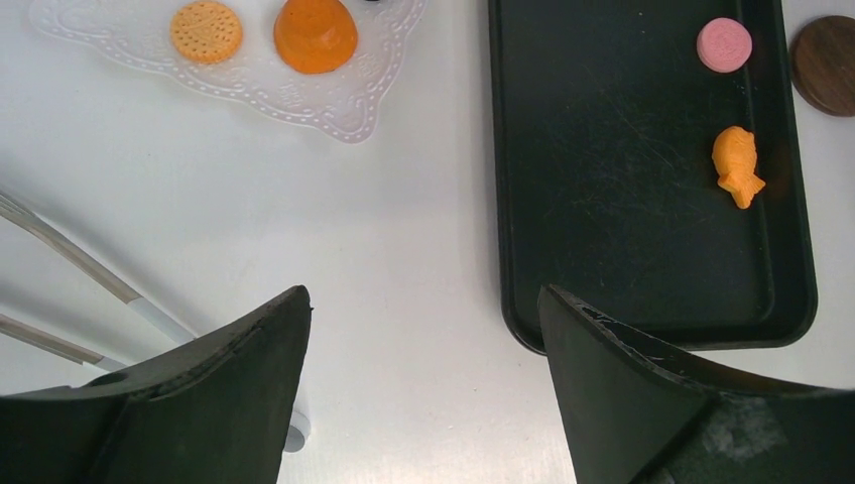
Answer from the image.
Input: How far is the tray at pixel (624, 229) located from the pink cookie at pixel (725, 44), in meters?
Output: 0.182 m
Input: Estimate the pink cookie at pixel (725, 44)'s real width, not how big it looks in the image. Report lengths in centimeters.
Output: 4.4 cm
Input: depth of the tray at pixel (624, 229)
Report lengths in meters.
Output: 0.338 m
